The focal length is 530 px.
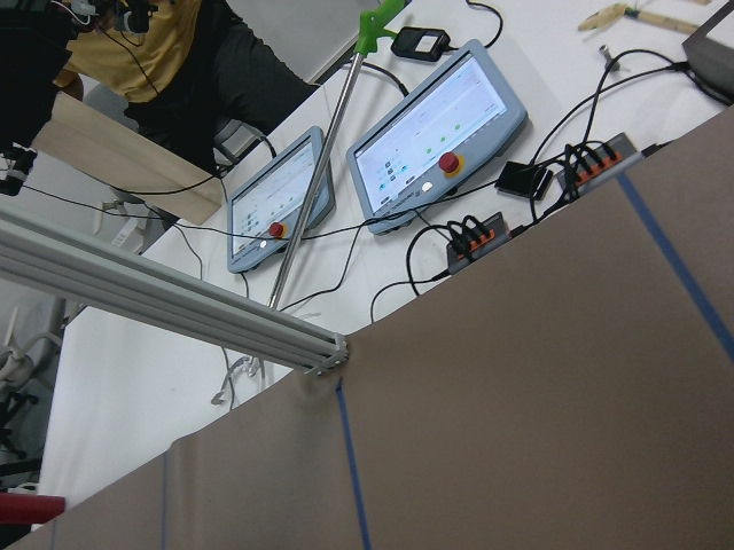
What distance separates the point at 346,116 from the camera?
3.474 ft

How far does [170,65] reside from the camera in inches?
55.32

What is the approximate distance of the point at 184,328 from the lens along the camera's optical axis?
55.1cm

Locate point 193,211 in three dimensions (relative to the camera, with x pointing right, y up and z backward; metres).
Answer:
(-0.419, 0.148, -1.270)

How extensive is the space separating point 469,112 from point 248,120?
0.815 meters

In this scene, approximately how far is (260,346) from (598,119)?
50.8 cm

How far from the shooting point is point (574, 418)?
1.541ft

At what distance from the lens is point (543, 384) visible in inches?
19.63

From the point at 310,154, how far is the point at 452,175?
37.9cm

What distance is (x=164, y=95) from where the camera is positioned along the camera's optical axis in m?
1.470

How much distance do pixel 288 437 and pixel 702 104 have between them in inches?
25.16

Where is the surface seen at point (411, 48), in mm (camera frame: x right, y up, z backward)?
(78, 409, -964)

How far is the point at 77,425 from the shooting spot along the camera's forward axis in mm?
1389

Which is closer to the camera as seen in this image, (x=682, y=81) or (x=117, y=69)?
(x=682, y=81)

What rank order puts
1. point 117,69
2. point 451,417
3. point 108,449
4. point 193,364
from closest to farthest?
1. point 451,417
2. point 193,364
3. point 108,449
4. point 117,69

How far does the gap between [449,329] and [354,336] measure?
0.138 m

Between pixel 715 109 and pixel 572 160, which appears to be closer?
pixel 715 109

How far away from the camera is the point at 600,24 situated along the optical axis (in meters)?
0.717

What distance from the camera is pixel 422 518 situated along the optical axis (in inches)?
20.93

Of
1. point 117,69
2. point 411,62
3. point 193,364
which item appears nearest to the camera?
point 411,62

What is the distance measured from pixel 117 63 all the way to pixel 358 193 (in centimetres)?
90.8

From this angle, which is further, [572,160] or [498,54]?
[498,54]

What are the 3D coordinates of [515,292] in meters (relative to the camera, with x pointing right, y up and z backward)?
(0.153, -0.020, -0.551)
